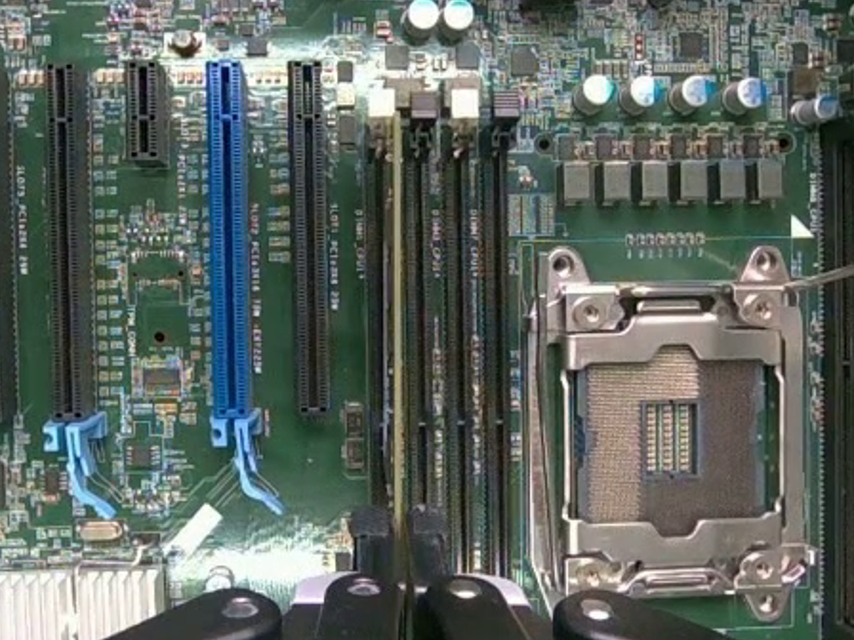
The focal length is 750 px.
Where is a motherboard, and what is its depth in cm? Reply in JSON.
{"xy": [336, 212], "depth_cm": 19.8}
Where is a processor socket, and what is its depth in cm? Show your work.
Position in the image: (670, 383)
Edges: (670, 284), (670, 595)
Span in the image = 595 − 284 = 311 px
True span ≈ 8.3 cm
Depth = focal length × true span ÷ span in the image = 750 × 8.3 ÷ 311 = 20.0 cm
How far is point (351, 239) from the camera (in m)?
0.198
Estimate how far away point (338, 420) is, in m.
0.199
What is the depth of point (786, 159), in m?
0.203
